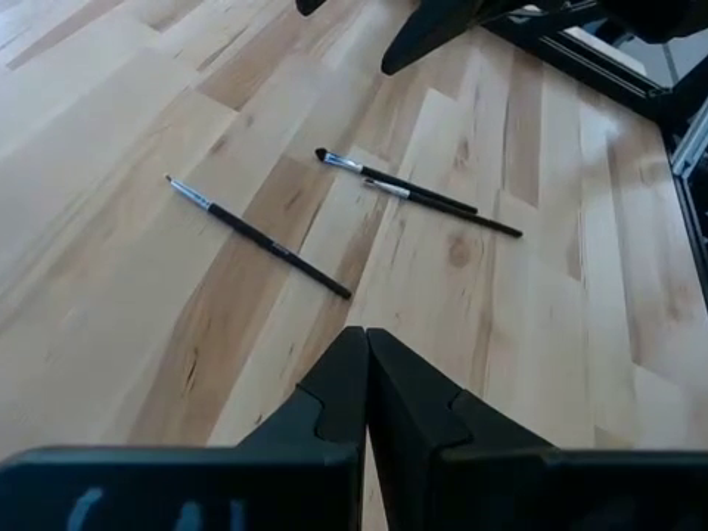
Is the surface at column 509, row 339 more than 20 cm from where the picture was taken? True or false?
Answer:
True
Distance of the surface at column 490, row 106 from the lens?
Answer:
51.3 cm
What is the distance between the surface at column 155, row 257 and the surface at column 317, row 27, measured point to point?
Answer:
32.1 cm
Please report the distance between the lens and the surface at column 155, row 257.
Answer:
26.6 cm
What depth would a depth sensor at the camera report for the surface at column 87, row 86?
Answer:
31.8 cm
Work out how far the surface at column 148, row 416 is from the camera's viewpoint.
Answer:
21.8 cm
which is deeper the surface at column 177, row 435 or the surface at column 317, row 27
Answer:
The surface at column 317, row 27
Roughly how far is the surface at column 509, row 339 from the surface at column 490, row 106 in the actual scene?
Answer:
28.4 cm
